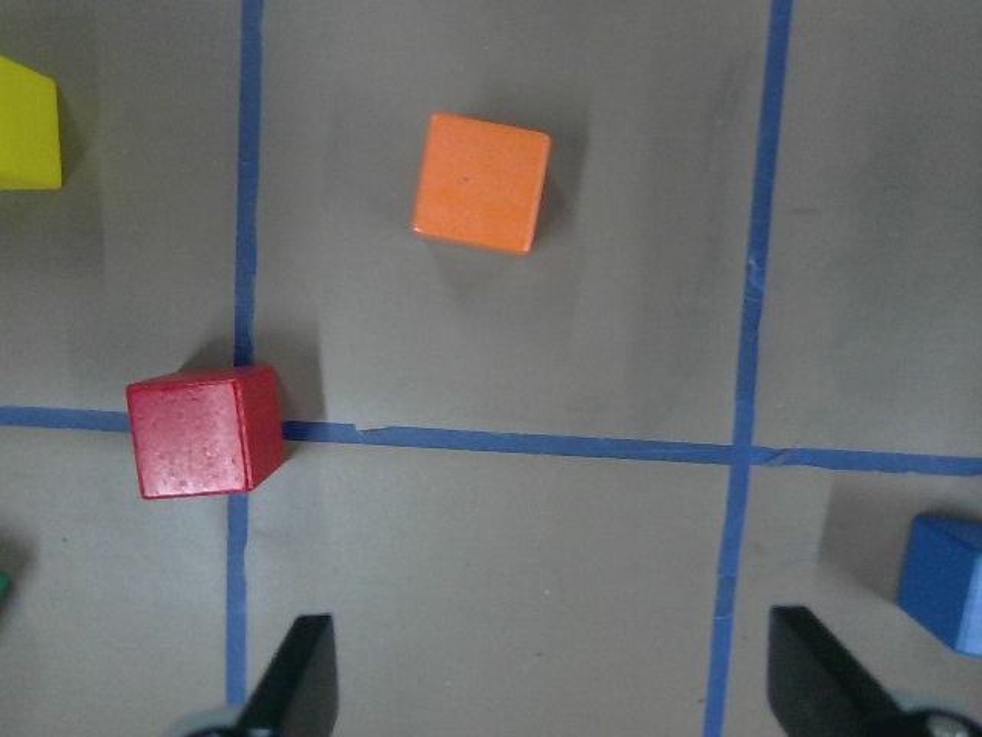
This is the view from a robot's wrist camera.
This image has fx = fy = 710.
I wonder which is closer to the gripper fingertips, the yellow cube at (28, 99) or the red block at (206, 426). -> The red block.
